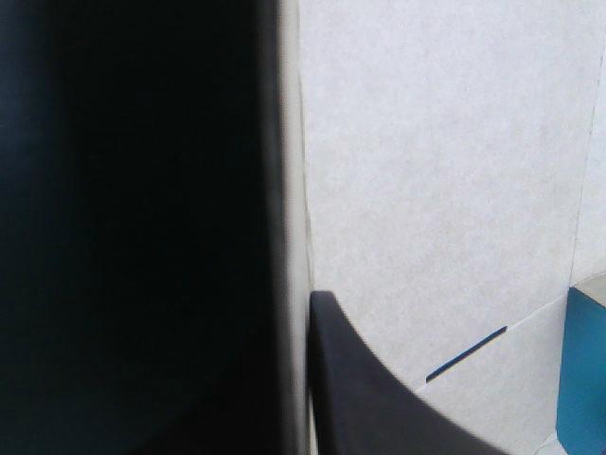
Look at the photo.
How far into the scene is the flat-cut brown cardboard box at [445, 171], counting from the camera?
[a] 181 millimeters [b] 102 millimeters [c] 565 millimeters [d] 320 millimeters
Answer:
a
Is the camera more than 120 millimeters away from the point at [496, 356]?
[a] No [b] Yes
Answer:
b
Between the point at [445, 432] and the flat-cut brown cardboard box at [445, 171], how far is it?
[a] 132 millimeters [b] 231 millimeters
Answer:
a
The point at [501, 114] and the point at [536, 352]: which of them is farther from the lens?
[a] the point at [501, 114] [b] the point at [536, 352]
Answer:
b
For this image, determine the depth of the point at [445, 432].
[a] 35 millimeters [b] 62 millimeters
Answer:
b
